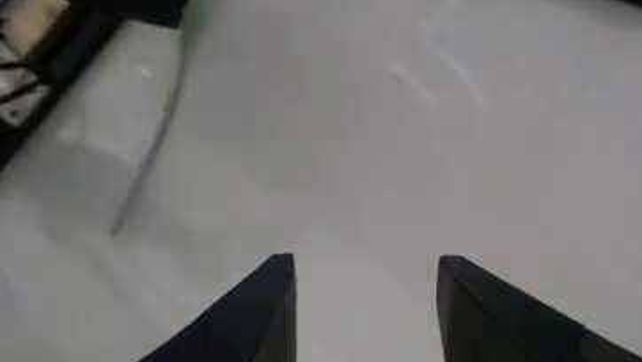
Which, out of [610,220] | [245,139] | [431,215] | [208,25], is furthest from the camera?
[208,25]

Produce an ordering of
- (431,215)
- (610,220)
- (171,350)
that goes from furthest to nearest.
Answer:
(431,215) → (610,220) → (171,350)

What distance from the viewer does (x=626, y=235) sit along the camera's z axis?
310 mm

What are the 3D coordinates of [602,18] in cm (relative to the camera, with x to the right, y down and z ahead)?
(17.9, -10.4, 36.6)

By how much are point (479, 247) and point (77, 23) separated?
0.461 metres

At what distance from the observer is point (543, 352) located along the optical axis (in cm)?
6.8

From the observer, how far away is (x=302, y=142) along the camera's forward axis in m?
0.422

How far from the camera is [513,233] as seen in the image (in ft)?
1.098

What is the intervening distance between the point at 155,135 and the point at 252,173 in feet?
0.365

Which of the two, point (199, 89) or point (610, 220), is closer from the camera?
point (610, 220)

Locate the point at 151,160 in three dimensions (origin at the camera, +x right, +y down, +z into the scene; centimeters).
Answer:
(-14.1, -1.7, 47.6)

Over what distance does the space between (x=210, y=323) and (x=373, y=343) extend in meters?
0.282

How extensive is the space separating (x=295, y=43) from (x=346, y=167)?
127 millimetres

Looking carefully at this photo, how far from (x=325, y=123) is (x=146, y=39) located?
22.8cm

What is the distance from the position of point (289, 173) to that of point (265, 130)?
46mm

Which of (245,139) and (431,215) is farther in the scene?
(245,139)

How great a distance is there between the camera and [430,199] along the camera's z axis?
0.364 meters

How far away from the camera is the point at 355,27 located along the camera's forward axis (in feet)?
1.461

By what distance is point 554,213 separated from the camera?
0.330 m

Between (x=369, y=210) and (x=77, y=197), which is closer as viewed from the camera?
(x=369, y=210)

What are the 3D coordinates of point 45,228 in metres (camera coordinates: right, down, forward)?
(-0.239, 0.041, 0.494)

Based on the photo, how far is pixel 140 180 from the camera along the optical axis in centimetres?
47.2

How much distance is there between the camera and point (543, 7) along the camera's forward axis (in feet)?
1.266
